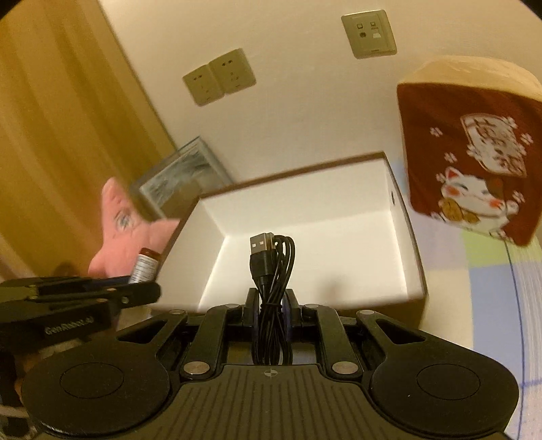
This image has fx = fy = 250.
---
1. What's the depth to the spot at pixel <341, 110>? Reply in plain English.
Estimated at 46.0 centimetres.
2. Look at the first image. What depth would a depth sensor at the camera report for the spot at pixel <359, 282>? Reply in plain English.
Depth: 33.7 centimetres.
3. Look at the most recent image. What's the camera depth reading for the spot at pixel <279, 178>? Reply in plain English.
Approximately 40.6 centimetres.
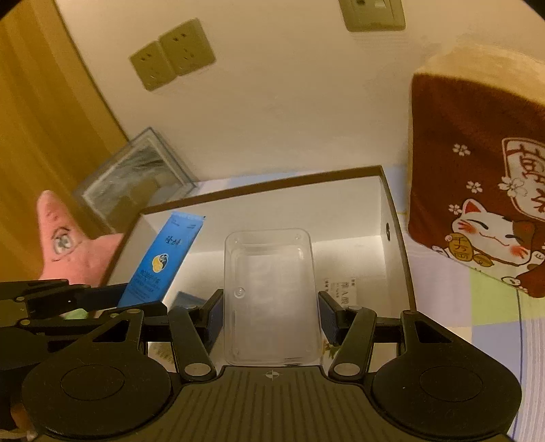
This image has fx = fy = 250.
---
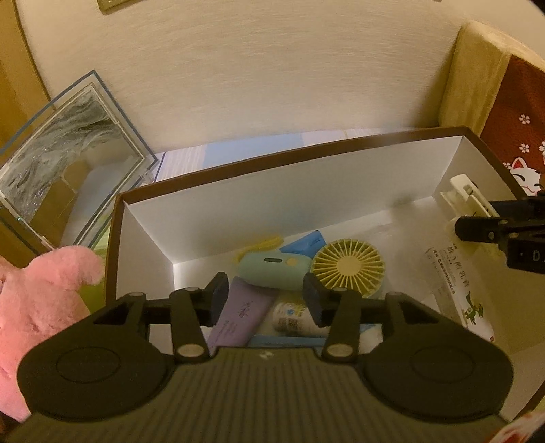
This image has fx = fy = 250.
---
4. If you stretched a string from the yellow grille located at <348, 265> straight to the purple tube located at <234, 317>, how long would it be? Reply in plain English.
Estimated: 10.6 centimetres.
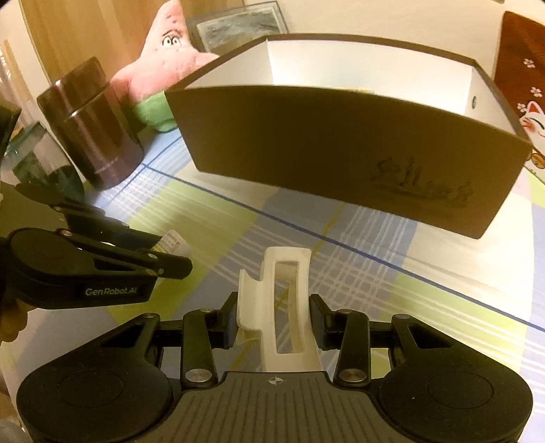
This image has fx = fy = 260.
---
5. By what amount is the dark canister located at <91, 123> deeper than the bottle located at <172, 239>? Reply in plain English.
I'd say 7.6 centimetres.
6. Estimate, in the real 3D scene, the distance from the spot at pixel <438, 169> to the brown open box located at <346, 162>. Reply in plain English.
Around 7.9 centimetres.
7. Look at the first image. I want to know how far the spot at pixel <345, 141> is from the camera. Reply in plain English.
I'd say 50.8 centimetres.
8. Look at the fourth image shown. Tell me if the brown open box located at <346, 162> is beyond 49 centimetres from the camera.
no
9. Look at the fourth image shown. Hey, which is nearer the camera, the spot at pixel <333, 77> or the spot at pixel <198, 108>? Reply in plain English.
Pretty sure it's the spot at pixel <198, 108>.
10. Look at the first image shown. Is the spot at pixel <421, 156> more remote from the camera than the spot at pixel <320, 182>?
no
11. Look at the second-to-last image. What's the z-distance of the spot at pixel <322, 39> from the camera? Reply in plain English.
Maybe 26.8 centimetres.
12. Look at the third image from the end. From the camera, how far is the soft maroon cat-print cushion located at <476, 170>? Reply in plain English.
Approximately 17.2 centimetres.
